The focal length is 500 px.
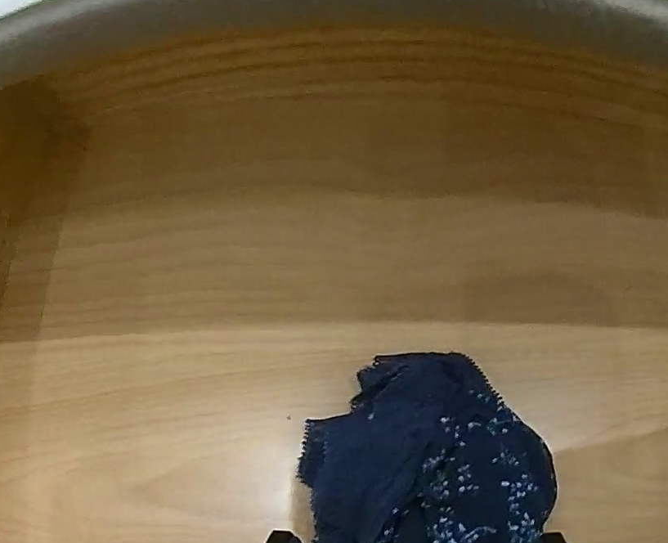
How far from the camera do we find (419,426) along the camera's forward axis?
5.48 inches

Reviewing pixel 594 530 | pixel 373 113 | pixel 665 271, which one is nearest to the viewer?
pixel 594 530

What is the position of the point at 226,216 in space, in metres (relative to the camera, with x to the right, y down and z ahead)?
(-0.045, -0.024, 0.207)

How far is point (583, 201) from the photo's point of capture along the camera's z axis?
0.671ft

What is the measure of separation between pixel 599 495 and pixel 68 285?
9.08 inches

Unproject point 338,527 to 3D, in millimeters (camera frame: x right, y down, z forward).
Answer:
(0, 75, 135)

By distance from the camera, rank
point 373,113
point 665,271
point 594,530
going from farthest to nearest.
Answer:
point 373,113
point 665,271
point 594,530

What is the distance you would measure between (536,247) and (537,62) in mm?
90

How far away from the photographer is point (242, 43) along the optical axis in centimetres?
20.7

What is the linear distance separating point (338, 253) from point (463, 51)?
0.108 m

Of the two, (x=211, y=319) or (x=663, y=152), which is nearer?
(x=211, y=319)

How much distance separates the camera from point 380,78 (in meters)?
0.229

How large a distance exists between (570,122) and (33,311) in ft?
0.858

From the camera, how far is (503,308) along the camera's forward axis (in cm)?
18.4

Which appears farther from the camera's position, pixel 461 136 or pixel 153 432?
pixel 461 136

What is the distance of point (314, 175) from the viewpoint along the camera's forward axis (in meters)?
0.214

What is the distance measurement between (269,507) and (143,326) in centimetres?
8.5

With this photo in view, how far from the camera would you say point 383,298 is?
18.8 cm

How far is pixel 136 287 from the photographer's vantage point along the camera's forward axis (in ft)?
0.642

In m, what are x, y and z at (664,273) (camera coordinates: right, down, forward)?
(0.143, -0.007, 0.188)

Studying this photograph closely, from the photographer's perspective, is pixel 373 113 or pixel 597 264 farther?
pixel 373 113

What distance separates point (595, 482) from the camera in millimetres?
153

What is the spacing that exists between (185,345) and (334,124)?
116 millimetres
